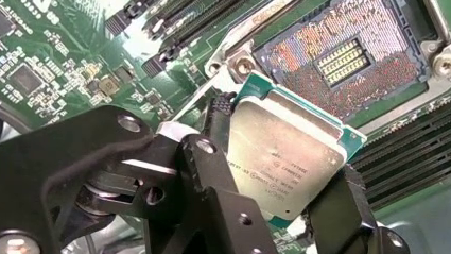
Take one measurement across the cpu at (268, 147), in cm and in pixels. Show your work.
Actual size ≈ 4.1 cm
Edge pixels: (229, 123), (326, 184)
Size in the image = √((326 - 229)² + (184 - 123)²) = 115 px
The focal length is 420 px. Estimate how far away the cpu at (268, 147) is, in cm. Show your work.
Depth = focal length × actual size / size in the image = 420 × 4.1 / 115 = 15.0 cm
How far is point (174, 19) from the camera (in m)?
0.169
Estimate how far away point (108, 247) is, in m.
0.268
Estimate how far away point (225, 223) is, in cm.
8.6
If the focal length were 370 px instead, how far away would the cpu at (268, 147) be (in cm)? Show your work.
Depth = focal length × actual size / size in the image = 370 × 4.1 / 115 = 13.2 cm
